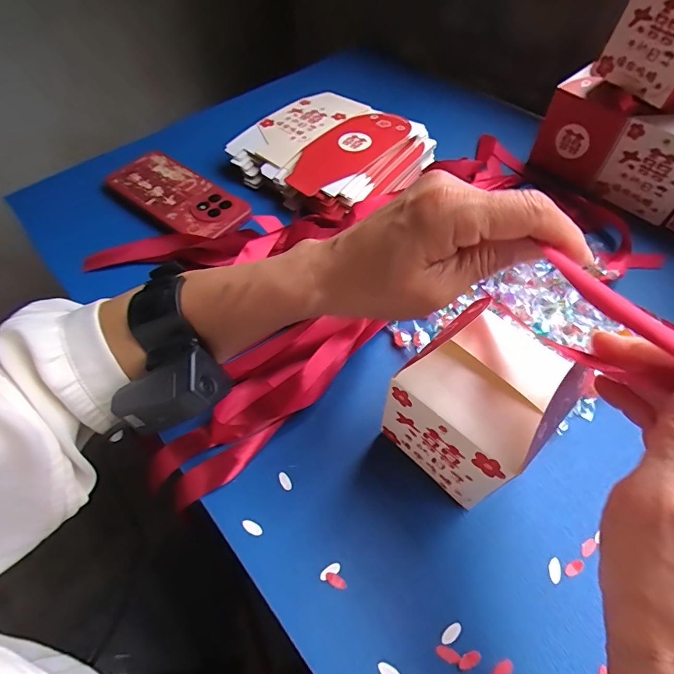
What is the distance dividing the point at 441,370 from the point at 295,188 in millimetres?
278

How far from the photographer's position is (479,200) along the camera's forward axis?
16.8cm

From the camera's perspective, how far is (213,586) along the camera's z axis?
19.38 inches

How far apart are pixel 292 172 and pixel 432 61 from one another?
0.41 m

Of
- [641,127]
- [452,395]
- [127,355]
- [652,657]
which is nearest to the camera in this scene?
[652,657]

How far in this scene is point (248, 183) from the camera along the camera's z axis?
0.46 meters

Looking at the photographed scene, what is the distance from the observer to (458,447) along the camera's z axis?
221mm

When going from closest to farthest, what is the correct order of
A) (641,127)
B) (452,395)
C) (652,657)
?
(652,657), (452,395), (641,127)

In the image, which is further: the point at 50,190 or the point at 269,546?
the point at 50,190

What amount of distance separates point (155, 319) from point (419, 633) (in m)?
0.24

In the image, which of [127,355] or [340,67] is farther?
[340,67]

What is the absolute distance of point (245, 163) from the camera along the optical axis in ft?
1.49

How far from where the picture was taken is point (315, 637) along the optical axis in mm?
226

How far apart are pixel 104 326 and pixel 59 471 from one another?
9.2 cm

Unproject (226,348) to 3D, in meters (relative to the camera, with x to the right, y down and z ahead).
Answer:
(-0.069, 0.007, 0.250)

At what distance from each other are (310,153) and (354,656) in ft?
1.43

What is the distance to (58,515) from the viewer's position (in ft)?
0.85

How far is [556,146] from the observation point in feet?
1.49

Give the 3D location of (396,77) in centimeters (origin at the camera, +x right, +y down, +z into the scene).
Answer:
(10.0, -43.3, 67.1)

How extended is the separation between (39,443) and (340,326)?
21.2 centimetres

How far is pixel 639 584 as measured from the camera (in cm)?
14.2

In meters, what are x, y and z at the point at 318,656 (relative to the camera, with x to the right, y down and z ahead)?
(-0.010, 0.176, 0.221)

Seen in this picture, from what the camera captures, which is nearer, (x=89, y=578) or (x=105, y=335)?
(x=105, y=335)
